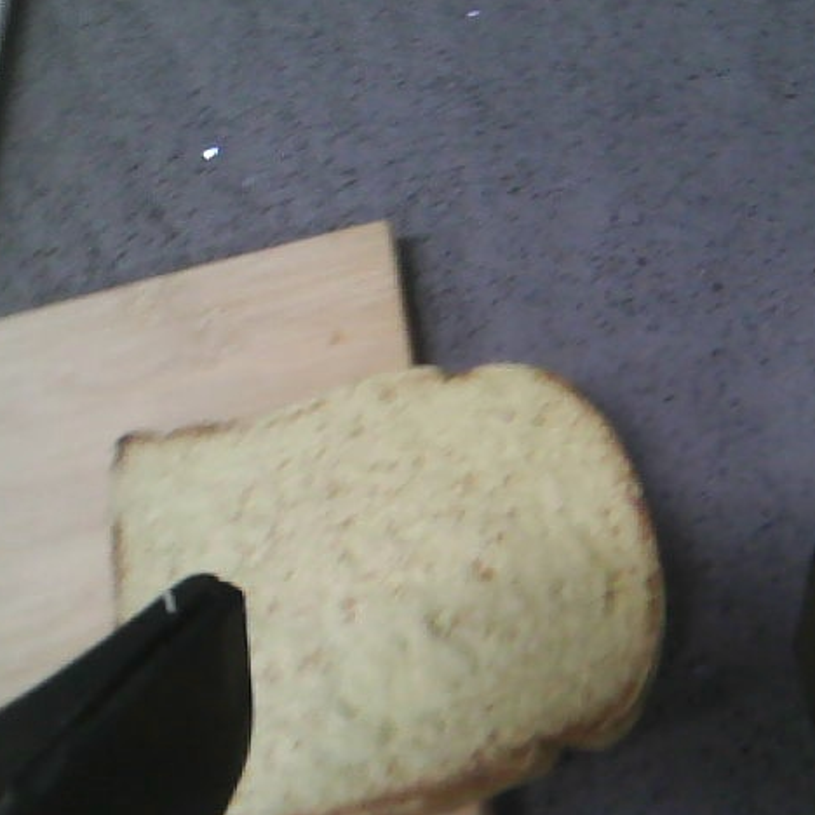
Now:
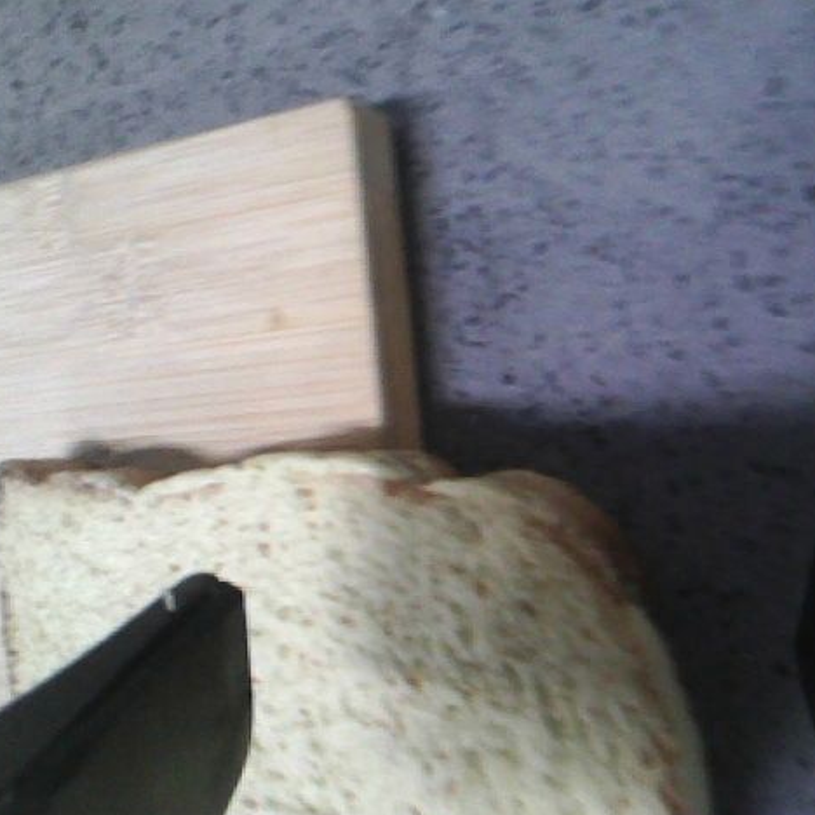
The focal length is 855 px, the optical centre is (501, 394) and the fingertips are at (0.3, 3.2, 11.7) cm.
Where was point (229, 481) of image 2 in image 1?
[329, 398]
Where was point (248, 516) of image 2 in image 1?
[344, 417]
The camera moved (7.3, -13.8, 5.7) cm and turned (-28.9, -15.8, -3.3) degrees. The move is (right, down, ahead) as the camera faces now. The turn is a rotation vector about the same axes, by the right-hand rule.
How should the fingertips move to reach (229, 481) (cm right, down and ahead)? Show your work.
In image 1: (329, 398)
Lens distortion: small
Corrected for the turn = (329, 398) rotated by (28.9, 15.8, 3.3) degrees = (579, -76)
Disparity in y = -76 - 481 = -557 px
Pixels from centre = -76 - 394 = -470 px
Depth = (focal length * move down - pixels from centre * move ahead) / disparity = (855 * (-13.8) - (-470) * 5.7) / (-557) = (-11799 - (-2679)) / (-557) = -9120 / (-557) = 16.4 cm
Right of the camera = (x - centre x) * depth / focal length = (229 - 501) * 16.4 / 855 = -5.2 cm
Down from the camera = (y - centre y) * depth / focal length = (481 - 394) * 16.4 / 855 = 1.7 cm
From the fingertips = (right, down, depth) - fingertips = (-5.2, 1.7, 16.4) - (0.3, 3.2, 11.7) = (-5.5, -1.5, 4.7) cm
Between the fingers? no
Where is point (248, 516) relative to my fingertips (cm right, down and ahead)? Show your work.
In image 1: (344, 417)
Lens distortion: small
Corrected for the turn = (344, 417) rotated by (28.9, 15.8, 3.3) degrees = (595, -52)
Disparity in y = -52 - 516 = -568 px
Pixels from centre = -52 - 394 = -446 px
Depth = (focal length * move down - pixels from centre * move ahead) / disparity = (855 * (-13.8) - (-446) * 5.7) / (-568) = (-11799 - (-2542.2)) / (-568) = -9256.8 / (-568) = 16.3 cm
Right of the camera = (x - centre x) * depth / focal length = (248 - 501) * 16.3 / 855 = -4.8 cm
Down from the camera = (y - centre y) * depth / focal length = (516 - 394) * 16.3 / 855 = 2.3 cm
From the fingertips = (right, down, depth) - fingertips = (-4.8, 2.3, 16.3) - (0.3, 3.2, 11.7) = (-5.1, -0.9, 4.6) cm
Between the fingers? no
